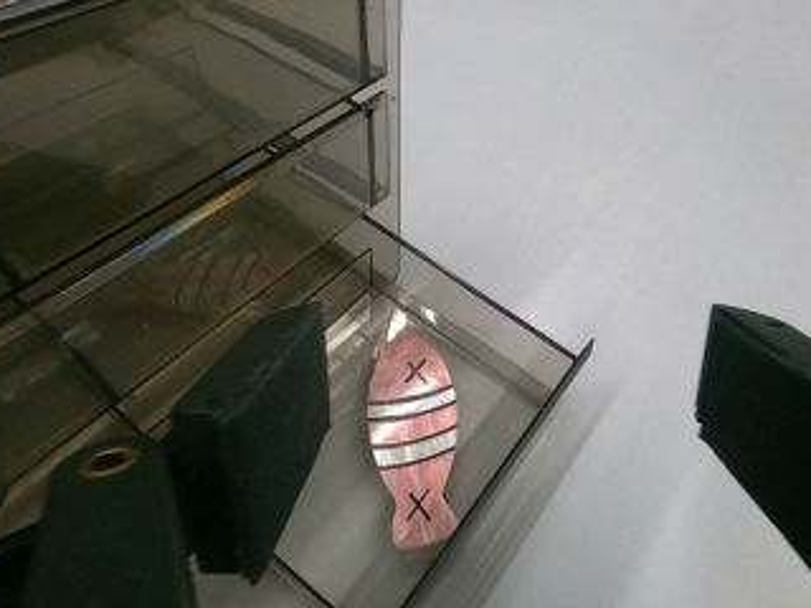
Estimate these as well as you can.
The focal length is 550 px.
width of the fish at (x=411, y=404): 2.1 centimeters
the fish at (x=411, y=404) major axis length: 5.7 centimeters
the fish at (x=411, y=404) depth from viewpoint: 14.4 centimeters
